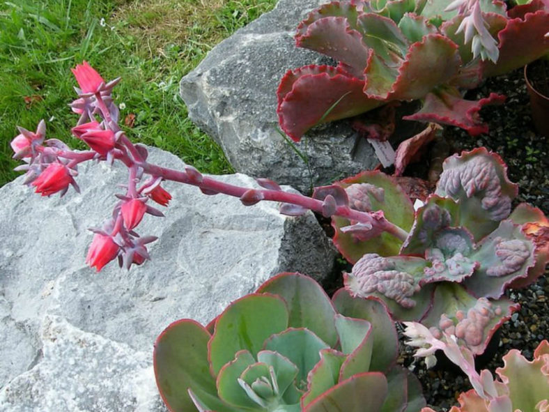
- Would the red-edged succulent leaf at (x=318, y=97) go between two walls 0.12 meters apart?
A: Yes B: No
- A
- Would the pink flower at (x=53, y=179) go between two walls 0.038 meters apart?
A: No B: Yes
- B
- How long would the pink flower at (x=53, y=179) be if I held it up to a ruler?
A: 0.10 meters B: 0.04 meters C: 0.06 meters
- B
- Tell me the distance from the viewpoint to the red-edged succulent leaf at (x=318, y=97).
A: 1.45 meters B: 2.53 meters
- A
